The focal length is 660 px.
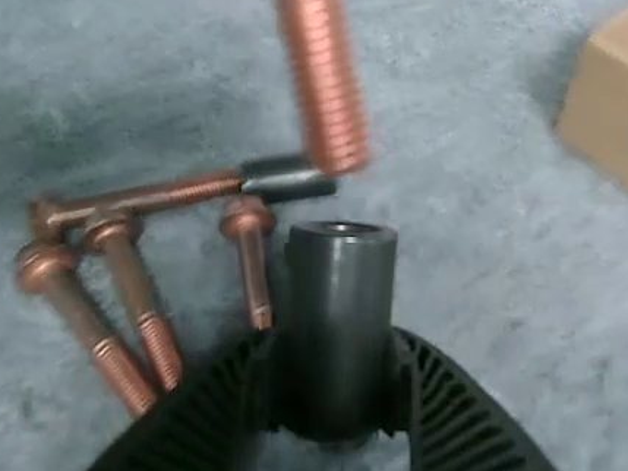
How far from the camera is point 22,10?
0.318 meters

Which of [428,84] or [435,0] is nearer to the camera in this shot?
[428,84]

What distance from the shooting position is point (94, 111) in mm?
277

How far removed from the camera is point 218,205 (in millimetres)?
247

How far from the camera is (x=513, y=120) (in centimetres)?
27.4

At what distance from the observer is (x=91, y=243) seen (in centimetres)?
22.8

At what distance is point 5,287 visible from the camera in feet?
0.745

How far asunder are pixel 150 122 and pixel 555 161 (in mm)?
165

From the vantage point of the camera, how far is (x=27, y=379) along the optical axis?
8.18 inches

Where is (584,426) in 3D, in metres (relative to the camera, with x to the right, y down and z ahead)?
(0.081, 0.057, 0.194)

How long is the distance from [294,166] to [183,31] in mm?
110

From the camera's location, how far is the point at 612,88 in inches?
9.05

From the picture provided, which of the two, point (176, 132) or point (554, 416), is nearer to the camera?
point (554, 416)

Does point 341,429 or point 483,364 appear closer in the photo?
point 341,429

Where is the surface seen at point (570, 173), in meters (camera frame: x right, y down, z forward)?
(0.102, -0.025, 0.256)

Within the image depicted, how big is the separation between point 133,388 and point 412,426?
0.120 m

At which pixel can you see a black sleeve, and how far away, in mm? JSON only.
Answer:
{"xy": [289, 179], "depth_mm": 239}

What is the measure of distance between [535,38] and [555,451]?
7.89 inches
